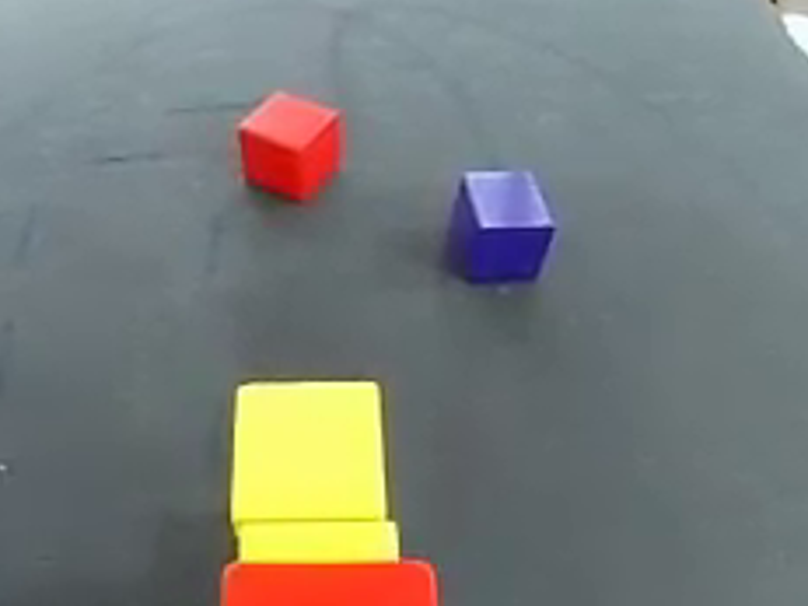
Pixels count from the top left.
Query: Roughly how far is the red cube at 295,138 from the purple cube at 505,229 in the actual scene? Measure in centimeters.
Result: About 9.2cm.
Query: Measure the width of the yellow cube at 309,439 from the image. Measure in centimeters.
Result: About 2.9cm.
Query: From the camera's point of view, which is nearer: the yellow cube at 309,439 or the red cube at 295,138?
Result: The yellow cube.
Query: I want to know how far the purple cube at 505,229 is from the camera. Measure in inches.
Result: About 10.3in.
